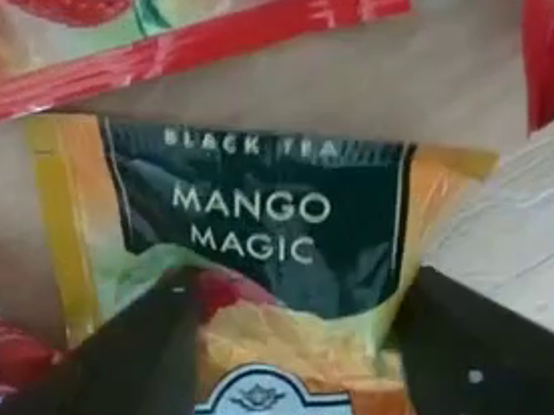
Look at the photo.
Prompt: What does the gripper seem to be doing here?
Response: It seems to be reaching for or picking up a packet from among several others.

Prompt: What depth would a depth sensor at the camera report for point column 314, row 383?
Response: Approx. 10.1cm.

Prompt: What's the depth to the yellow sachet near column 288, row 413?
Response: Approx. 10.4cm.

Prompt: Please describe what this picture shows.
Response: A yellow-orange sachet with a dark green label reading "Black Tea Mango Magic" lies on a pale surface between two dark gripper fingers, with parts of red packets around it.

Prompt: Estimate how far point column 175, row 271 lies from point column 314, row 383 in the physical scene.
Response: Approx. 2.8cm.

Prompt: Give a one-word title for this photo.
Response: Tea

Prompt: Please give distance of the yellow sachet near column 288, row 413 from point column 157, row 43.
Response: Approx. 6.0cm.

